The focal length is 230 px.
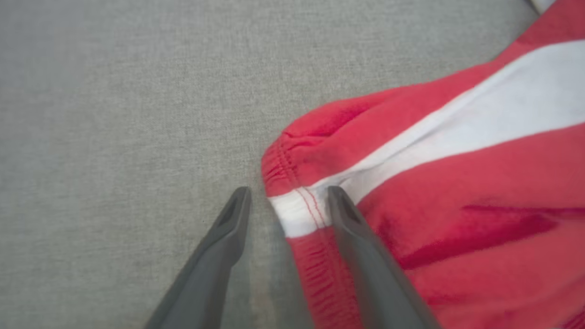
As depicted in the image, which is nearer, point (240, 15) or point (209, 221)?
point (209, 221)

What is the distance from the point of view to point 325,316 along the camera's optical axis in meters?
0.09

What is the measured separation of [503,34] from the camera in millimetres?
149

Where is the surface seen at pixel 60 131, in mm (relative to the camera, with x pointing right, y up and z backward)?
(-114, 16, -110)

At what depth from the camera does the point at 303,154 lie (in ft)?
0.34

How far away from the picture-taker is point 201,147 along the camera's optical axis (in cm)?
11.0

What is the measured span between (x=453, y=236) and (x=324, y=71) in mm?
101

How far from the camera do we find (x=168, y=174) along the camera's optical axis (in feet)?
0.35

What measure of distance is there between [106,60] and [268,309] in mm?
152

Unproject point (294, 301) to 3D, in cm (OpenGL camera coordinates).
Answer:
(0.1, -5.8, -9.4)

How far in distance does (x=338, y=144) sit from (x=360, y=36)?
0.08 m

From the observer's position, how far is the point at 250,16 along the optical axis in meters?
0.14

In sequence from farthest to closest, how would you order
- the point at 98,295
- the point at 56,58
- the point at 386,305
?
1. the point at 56,58
2. the point at 98,295
3. the point at 386,305

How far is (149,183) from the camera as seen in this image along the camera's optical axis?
10.4 centimetres

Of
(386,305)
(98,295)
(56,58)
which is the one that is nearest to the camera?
(386,305)

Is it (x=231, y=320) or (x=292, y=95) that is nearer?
(x=231, y=320)

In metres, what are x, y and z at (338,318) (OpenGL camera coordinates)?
(0.018, -0.062, -0.088)

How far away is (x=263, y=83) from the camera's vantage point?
0.12 m

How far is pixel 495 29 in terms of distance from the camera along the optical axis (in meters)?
0.15

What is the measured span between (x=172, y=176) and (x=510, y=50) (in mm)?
209

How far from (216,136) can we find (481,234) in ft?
0.41

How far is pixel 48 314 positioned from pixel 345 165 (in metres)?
0.14

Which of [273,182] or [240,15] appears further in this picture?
[240,15]
